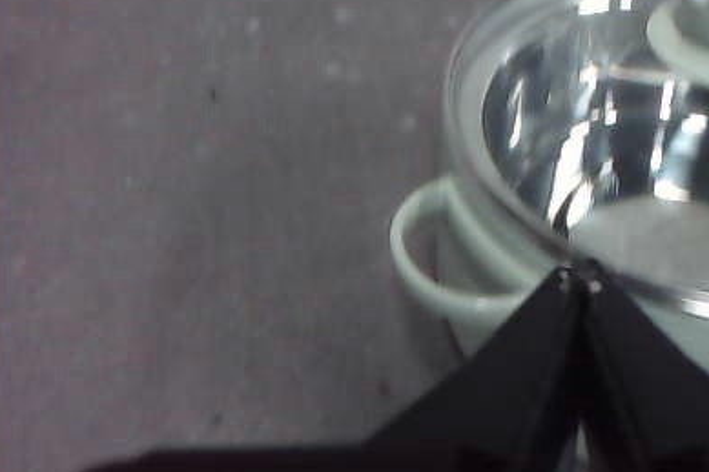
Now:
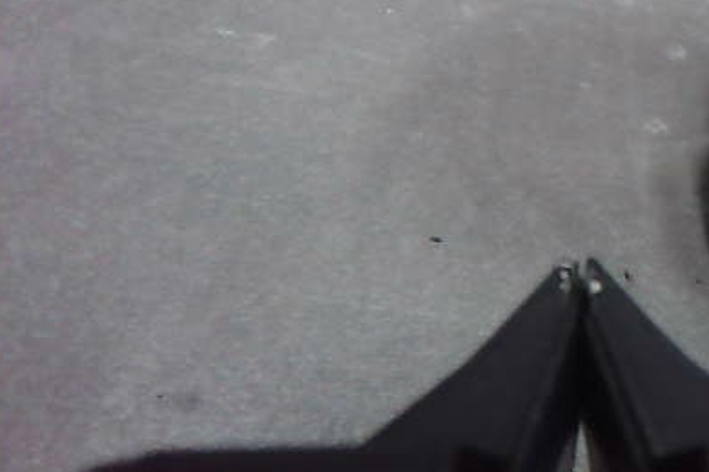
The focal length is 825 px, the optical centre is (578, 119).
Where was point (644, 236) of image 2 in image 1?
[392, 342]
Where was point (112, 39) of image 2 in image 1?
out of view
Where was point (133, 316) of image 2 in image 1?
out of view
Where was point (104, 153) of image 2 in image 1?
out of view
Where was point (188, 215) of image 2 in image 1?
out of view
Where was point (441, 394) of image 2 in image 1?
on the gripper
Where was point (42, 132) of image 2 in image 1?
out of view
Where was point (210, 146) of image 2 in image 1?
out of view
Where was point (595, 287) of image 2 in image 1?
on the gripper
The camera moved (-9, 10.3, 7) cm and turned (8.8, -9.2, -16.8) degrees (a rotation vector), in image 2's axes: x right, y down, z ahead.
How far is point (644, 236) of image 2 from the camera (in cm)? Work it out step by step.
Match in image 1: (392, 342)
Lens distortion: small
With the camera's turn undone = (392, 342) rotated by (-8.8, 9.2, 16.8) degrees = (444, 428)
Disparity in x = 444 - 644 = -200 px
Pixels from centre = 444 - 578 = -134 px
Depth = (focal length × move right - pixels from centre × move ahead) / disparity = (825 × (-9) - (-134) × 7) / (-200) = (-7425 - (-938)) / (-200) = -6487 / (-200) = 32.4 cm
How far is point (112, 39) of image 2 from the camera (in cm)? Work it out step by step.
Match in image 1: out of view, so can't triangulate
Depth by eye ≈ 36.0 cm
